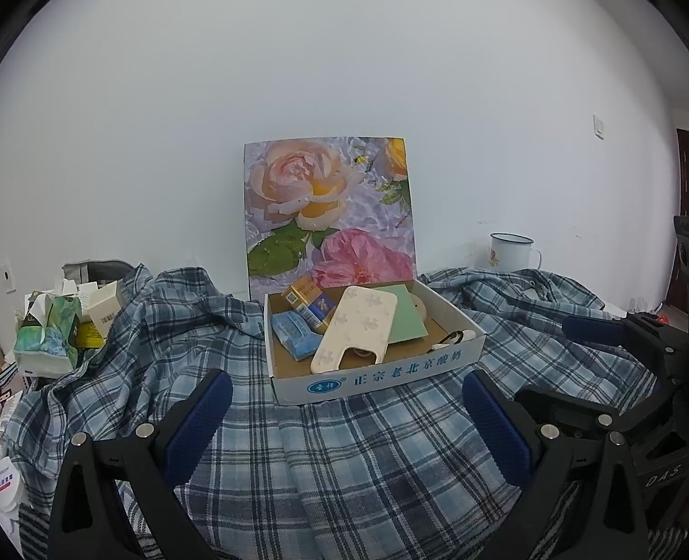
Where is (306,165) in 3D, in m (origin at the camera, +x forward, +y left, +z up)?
(0.459, 0.067, 0.201)

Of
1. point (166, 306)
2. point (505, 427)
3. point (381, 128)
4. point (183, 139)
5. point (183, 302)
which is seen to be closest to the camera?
point (505, 427)

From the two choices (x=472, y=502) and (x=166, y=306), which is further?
(x=166, y=306)

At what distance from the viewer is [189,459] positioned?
0.06 metres

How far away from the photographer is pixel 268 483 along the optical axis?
0.17 m

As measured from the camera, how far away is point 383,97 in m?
0.49

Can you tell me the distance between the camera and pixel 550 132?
1.961 ft

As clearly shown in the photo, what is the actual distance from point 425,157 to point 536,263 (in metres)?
0.35

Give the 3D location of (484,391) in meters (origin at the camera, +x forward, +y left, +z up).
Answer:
(0.087, -0.052, -0.041)

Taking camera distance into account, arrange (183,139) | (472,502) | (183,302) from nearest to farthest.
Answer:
(472,502) → (183,302) → (183,139)

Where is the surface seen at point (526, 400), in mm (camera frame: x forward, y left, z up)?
(101, -86, -56)

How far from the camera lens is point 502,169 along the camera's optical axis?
60.1 centimetres

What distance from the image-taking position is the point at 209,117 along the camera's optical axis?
42.8 cm

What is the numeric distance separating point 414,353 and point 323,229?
257 mm

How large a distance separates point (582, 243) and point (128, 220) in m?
1.37

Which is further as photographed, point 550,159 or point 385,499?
point 550,159

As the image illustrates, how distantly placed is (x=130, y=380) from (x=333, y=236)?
1.231 ft

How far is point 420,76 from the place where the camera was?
1.610 feet

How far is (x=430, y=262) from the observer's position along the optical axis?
24.88 inches

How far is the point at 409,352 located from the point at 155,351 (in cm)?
33.8

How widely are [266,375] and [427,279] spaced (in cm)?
34.7

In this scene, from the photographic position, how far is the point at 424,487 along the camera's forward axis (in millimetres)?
157

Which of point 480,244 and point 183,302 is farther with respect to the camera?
point 480,244
